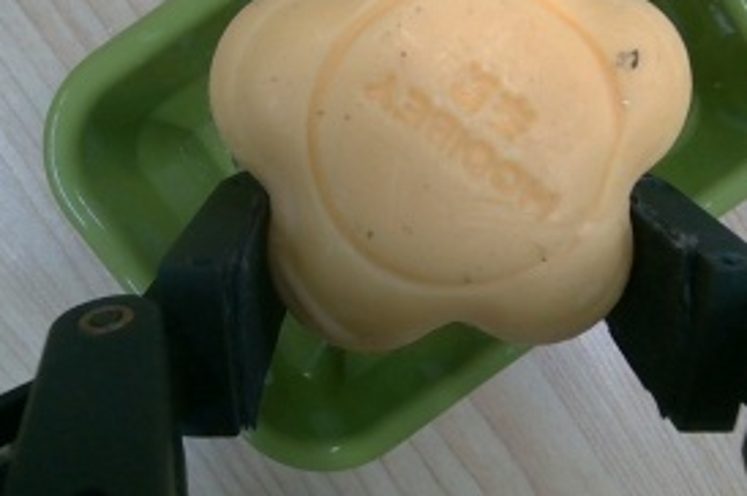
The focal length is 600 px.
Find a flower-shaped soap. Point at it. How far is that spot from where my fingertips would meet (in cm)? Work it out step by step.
Where the fingertips would meet: pixel (452, 224), depth ~ 11.2 cm
Flower-shaped soap: pixel (451, 88), depth ~ 6.6 cm
Ahead = object depth - fingertip depth = 6.6 - 11.2 = -4.6 cm
Right of the fingertips ~ -0.4 cm
Down from the fingertips ~ -1.8 cm
Distance = sqrt(ahead**2 + right**2 + down**2) = sqrt((-4.6)**2 + (-0.4)**2 + (-1.8)**2) = 5.0 cm
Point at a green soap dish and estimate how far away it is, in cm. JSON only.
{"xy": [140, 162], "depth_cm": 12.0}
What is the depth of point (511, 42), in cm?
6.7
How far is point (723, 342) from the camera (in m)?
0.070
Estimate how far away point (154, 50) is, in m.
0.103
